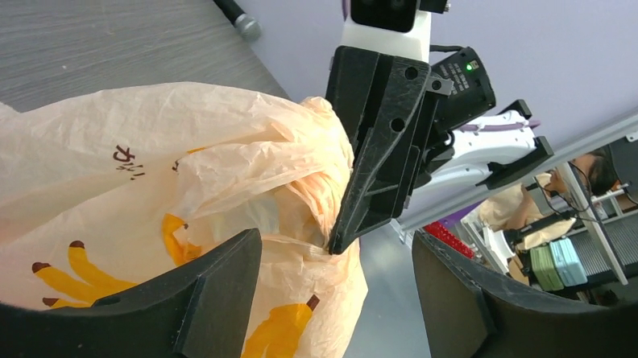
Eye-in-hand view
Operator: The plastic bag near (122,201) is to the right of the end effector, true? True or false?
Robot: false
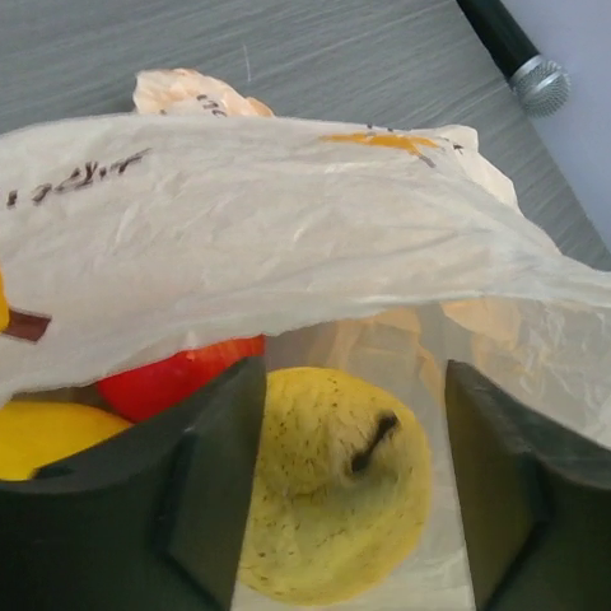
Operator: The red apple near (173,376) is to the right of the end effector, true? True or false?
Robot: false
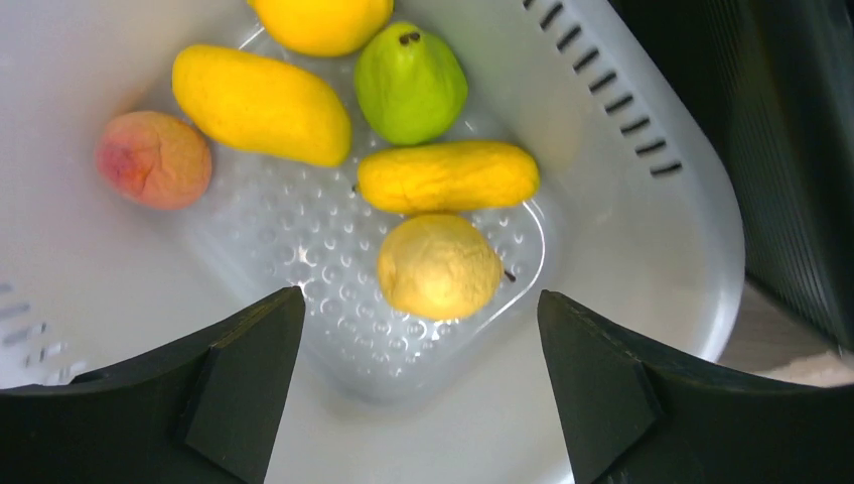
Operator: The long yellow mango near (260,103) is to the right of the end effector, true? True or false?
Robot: false
